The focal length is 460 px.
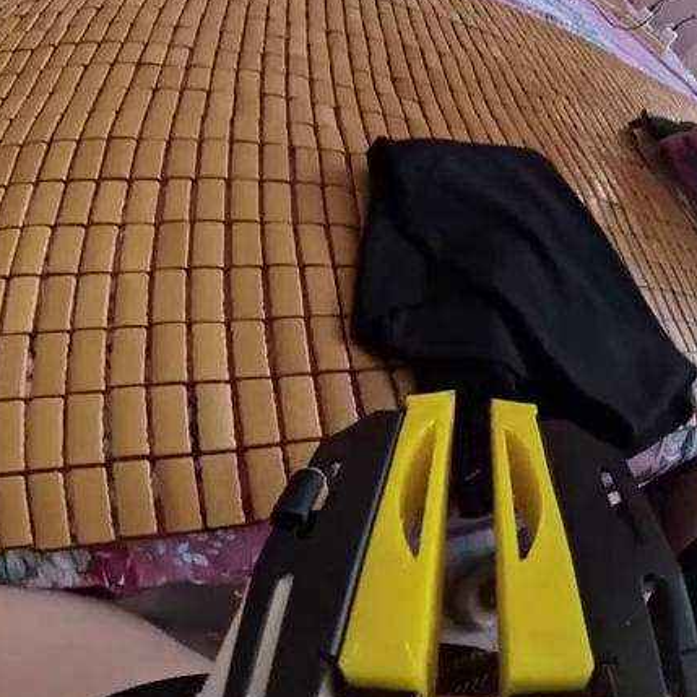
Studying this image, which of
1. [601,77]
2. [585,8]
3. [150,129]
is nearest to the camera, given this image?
[150,129]

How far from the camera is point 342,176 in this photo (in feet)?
1.35

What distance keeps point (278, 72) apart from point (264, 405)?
0.38 metres

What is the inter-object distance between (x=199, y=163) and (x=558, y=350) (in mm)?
348

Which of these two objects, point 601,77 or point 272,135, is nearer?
point 272,135

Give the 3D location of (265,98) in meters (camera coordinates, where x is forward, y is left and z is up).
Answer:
(0.442, 0.096, 0.253)

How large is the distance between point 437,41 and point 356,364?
571 mm

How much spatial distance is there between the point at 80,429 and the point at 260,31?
0.50 meters

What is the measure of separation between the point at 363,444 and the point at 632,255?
54.2cm

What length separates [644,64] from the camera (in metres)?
0.97

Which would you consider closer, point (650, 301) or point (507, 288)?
point (507, 288)

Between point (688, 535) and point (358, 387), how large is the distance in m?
0.42

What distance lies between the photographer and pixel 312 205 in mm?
387

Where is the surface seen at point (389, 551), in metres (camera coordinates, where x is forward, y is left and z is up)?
(0.076, -0.006, -0.036)

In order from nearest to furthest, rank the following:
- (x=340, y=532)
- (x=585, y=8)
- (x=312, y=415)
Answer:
1. (x=340, y=532)
2. (x=312, y=415)
3. (x=585, y=8)

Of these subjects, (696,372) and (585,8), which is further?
(585,8)

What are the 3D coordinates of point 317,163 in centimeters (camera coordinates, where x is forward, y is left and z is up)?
(41.2, 3.4, 16.9)

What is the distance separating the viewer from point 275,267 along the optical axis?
13.84 inches

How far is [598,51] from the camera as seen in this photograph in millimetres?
861

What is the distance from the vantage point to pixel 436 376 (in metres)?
0.33

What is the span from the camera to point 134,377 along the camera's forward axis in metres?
0.29

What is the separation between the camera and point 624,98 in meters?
0.76

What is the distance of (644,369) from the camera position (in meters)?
0.38
